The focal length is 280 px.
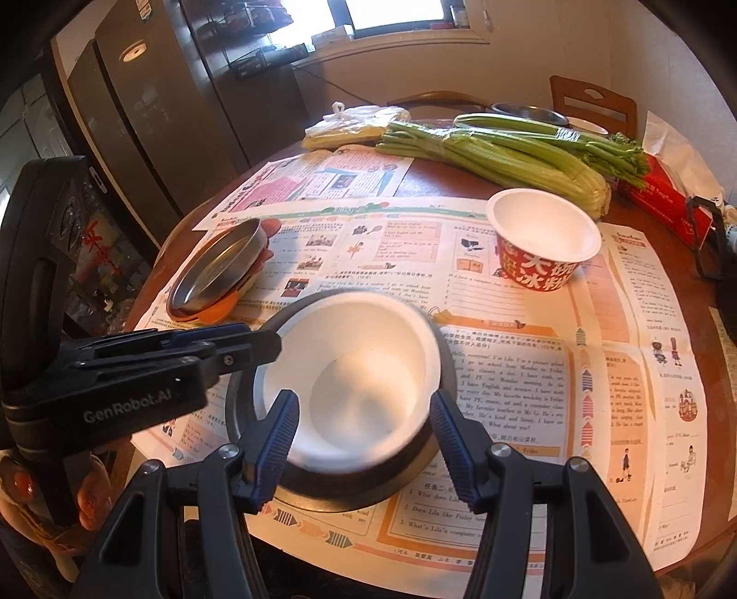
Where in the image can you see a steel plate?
(221, 267)

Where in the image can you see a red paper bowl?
(544, 244)

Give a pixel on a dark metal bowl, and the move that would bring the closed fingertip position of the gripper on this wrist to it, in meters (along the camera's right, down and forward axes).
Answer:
(350, 484), offset (-0.009, 0.045, -0.004)

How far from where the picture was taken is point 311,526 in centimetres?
14.9

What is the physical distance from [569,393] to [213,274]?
0.381 meters

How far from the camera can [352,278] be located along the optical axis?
0.882 feet

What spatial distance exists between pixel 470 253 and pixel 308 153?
18.69 inches

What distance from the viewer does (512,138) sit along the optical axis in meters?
0.283

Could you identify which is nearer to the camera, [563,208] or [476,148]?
[563,208]

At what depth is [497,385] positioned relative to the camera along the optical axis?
0.579 ft

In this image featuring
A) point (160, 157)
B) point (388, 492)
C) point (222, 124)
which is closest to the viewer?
point (388, 492)

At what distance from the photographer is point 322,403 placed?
0.577ft

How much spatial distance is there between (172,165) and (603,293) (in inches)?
53.28

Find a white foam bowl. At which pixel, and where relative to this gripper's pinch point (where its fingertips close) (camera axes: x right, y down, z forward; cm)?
(350, 383), offset (-1.1, 0.2, 4.9)

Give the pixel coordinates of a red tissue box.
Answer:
[663,198]

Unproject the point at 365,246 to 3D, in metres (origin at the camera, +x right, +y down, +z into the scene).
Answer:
(-0.001, -0.081, 0.295)

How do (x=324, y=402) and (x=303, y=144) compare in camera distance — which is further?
(x=303, y=144)

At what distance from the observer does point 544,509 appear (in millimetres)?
121

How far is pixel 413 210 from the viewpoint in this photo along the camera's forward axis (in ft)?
1.042

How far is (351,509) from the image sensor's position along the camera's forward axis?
0.120m

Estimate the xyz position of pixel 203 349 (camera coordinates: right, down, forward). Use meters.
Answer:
(-0.067, 0.011, 0.103)

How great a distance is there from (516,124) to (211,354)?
529 millimetres
